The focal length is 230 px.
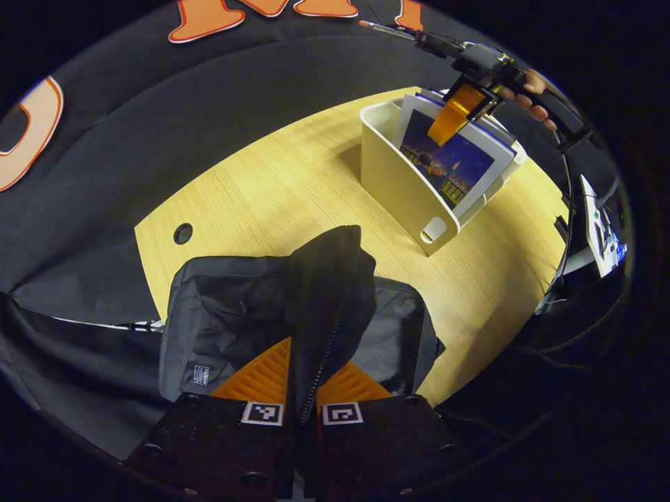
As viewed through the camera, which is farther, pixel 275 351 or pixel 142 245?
pixel 142 245

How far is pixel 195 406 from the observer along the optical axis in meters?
0.052

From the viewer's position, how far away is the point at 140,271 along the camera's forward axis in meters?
0.558

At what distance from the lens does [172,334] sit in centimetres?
26.3

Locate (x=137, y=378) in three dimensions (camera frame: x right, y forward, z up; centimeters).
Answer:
(-56.1, 35.7, -44.3)

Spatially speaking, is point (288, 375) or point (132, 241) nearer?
point (288, 375)

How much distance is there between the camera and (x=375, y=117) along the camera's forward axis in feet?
1.021

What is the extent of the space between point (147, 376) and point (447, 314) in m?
0.833

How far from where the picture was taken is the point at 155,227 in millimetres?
442

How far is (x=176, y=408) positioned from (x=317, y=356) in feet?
0.242

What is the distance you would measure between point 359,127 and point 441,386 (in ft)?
2.316

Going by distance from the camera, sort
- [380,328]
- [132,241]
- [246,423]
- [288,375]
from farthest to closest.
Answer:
[132,241] → [380,328] → [288,375] → [246,423]

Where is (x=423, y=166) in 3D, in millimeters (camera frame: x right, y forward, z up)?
(146, 312, 150)

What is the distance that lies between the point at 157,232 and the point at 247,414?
0.582m

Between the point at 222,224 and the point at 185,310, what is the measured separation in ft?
0.761

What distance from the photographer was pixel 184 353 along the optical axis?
25.7 cm

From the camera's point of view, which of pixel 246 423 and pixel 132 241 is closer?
pixel 246 423

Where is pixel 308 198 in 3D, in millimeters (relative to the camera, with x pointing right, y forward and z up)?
(-52, 450, 124)

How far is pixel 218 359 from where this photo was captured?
0.888ft

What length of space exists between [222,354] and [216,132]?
1.689ft

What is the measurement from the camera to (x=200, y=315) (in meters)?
0.293

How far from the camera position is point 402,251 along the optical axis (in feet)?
1.339

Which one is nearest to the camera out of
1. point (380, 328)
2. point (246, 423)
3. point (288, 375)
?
point (246, 423)
